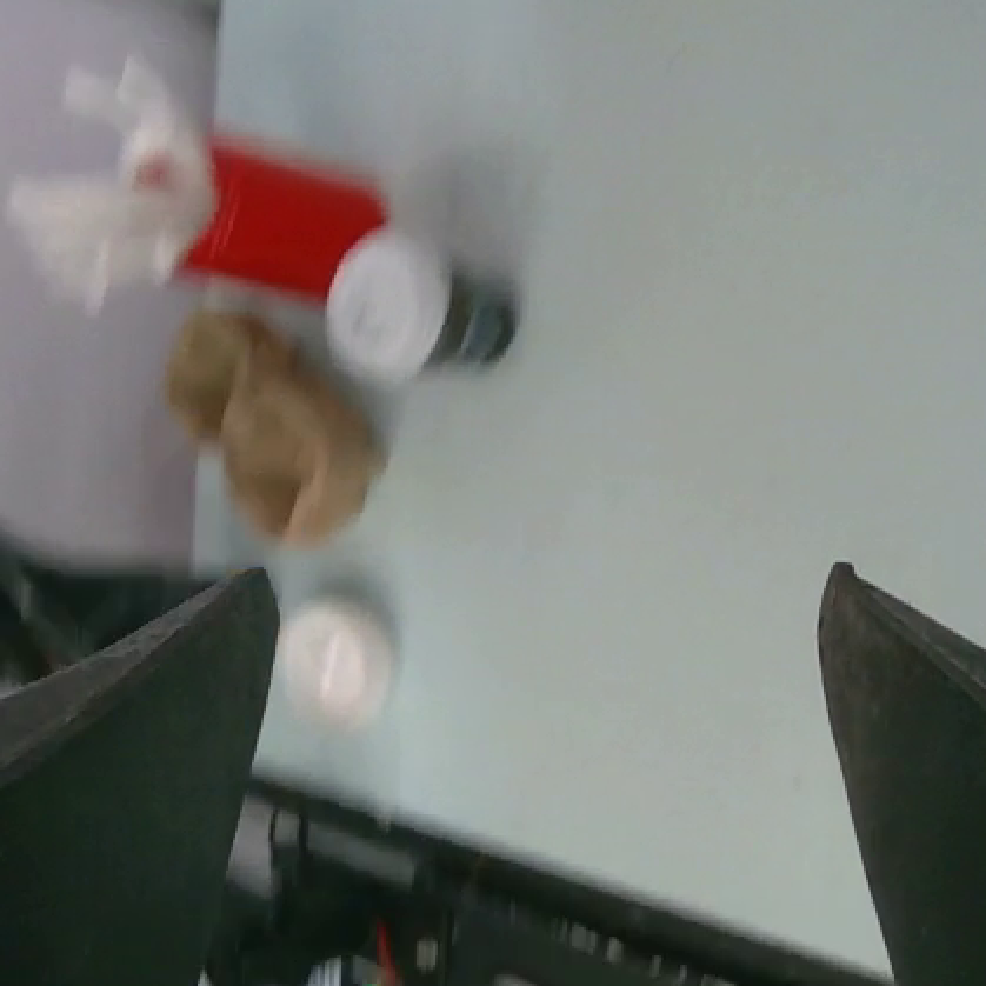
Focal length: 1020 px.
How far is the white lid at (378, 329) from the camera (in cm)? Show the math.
True size ≈ 8.8 cm
Endpoints: (361, 376), (411, 242)
Size in the image = √((411 − 361)² + (376 − 242)²) = 143 px
Depth = focal length × true size ÷ size in the image = 1020 × 8.8 ÷ 143 = 62.8 cm
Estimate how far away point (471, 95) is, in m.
0.724
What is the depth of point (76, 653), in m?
0.501
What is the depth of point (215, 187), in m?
0.667
